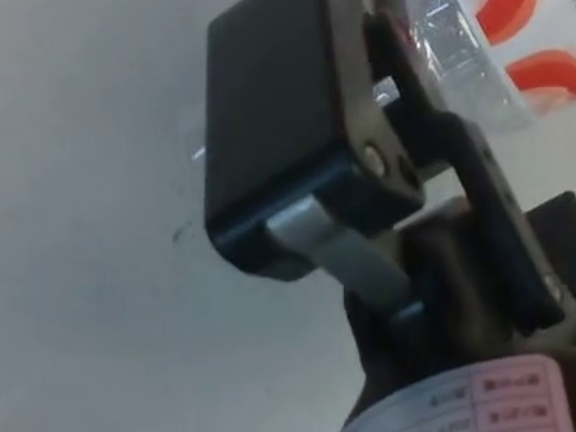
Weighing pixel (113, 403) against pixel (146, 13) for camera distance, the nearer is pixel (146, 13).
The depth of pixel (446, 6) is 26.7 cm.
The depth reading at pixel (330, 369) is 48.3 cm.
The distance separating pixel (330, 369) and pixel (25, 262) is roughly 15.9 cm.
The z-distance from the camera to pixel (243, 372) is 48.9 cm.
